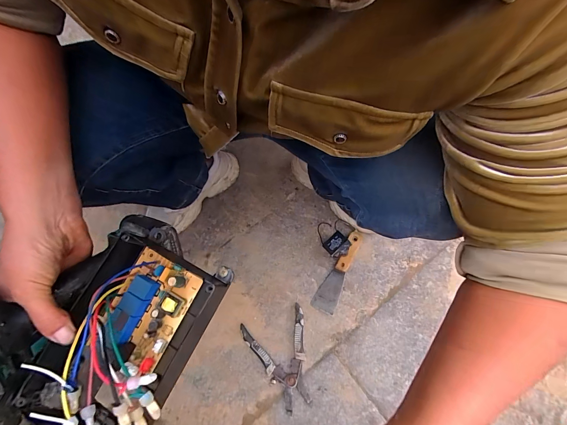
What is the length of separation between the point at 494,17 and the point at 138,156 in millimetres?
399

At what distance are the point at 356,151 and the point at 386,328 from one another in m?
0.428

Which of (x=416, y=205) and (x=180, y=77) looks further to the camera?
(x=416, y=205)

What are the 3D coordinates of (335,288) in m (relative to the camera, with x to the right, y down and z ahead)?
(0.104, 0.152, 0.576)

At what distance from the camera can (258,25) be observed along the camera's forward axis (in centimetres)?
18.2

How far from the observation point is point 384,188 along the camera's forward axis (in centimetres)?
29.7

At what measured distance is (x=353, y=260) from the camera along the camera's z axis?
1.956 ft

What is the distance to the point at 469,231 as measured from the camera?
9.61 inches

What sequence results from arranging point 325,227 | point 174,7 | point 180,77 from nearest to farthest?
point 174,7
point 180,77
point 325,227

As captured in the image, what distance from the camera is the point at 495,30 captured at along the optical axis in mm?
137

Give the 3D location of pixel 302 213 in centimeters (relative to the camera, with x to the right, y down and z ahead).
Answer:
(4.3, 0.3, 66.2)

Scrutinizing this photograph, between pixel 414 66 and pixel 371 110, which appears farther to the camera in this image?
pixel 371 110

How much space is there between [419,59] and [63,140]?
0.306m

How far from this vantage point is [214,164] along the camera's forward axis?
2.054 feet

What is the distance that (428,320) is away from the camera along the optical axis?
21.51 inches

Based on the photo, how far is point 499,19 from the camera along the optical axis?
0.440 feet

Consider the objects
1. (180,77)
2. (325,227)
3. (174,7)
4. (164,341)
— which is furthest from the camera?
(325,227)

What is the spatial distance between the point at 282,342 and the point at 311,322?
0.067 metres

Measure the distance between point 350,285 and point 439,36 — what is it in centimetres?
49.8

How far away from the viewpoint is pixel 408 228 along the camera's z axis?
301 millimetres

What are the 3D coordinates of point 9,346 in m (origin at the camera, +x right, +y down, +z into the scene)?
(-0.217, 0.107, 0.228)

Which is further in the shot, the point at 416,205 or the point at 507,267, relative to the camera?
the point at 416,205

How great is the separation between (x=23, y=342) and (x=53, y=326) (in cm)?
3.5
